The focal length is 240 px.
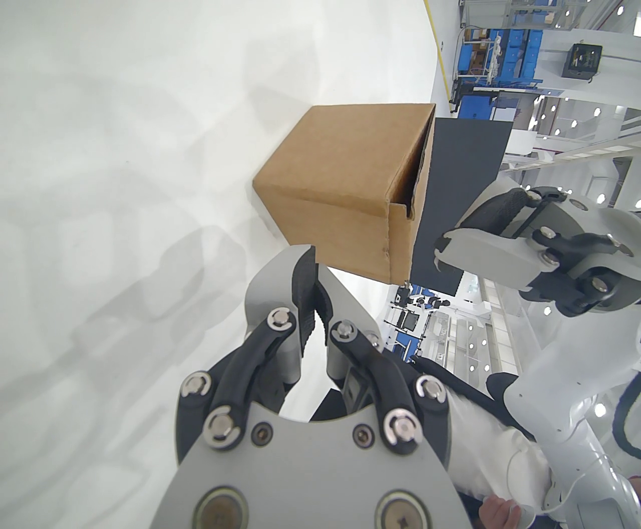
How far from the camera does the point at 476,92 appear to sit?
18.103 ft

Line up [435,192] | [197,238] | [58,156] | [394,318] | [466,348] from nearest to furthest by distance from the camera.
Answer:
1. [58,156]
2. [197,238]
3. [435,192]
4. [466,348]
5. [394,318]

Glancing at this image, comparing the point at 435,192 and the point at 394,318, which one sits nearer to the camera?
the point at 435,192

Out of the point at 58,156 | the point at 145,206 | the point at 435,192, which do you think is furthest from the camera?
the point at 435,192

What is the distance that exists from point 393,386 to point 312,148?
4.95 inches

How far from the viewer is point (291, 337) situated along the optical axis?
81 millimetres

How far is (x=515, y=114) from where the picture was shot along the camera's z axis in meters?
5.663

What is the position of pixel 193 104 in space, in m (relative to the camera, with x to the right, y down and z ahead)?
(-0.049, -0.067, 0.095)

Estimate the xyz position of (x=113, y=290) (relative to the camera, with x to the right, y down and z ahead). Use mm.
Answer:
(-75, 9, 88)

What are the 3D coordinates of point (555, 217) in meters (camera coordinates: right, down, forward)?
(0.140, -0.029, 0.129)

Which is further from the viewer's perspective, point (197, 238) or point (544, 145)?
point (544, 145)

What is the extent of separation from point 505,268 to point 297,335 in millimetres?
107

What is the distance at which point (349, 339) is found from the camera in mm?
81

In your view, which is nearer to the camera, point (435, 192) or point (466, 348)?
point (435, 192)

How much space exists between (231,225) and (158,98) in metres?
0.062

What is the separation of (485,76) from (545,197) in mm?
7682

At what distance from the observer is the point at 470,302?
231.86 inches

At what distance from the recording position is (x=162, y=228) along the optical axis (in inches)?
3.86

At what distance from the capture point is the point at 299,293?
0.095m

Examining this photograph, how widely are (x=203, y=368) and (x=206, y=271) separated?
0.060m

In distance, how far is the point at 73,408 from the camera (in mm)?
83

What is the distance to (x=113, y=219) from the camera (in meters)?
0.082

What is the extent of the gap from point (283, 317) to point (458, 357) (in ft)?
20.617
